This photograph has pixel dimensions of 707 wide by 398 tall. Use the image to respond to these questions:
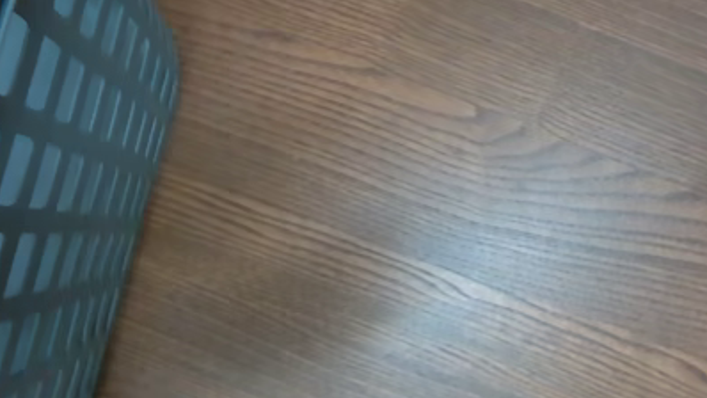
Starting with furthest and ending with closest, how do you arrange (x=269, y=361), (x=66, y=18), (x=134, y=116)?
(x=269, y=361)
(x=134, y=116)
(x=66, y=18)

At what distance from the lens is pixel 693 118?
42.9 cm

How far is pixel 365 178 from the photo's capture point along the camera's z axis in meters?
0.43

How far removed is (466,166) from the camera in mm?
429

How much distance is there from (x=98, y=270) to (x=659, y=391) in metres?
0.40

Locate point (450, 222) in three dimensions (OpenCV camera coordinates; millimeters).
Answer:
(72, 18, 425)

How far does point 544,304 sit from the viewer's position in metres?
0.42

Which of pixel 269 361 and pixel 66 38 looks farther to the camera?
pixel 269 361

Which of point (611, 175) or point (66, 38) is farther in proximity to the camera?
point (611, 175)

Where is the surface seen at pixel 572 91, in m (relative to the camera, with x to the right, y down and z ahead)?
(0.168, -0.082, 0.433)

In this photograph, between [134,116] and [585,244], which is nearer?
[134,116]

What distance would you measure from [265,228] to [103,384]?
160 mm

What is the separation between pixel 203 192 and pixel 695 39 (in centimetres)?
39.4

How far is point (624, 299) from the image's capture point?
41.7cm

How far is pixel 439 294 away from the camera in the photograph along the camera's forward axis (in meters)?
0.42

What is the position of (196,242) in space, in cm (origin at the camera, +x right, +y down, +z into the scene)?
(-11.3, 3.2, 42.7)

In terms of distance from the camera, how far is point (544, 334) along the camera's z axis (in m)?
0.42

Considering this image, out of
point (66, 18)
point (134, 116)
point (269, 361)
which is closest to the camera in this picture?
point (66, 18)

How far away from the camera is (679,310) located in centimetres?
41.5

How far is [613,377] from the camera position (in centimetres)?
41.1

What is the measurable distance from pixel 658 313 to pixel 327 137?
28.3cm

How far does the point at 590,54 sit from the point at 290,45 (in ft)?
0.75

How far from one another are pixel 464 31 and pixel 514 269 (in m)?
0.18
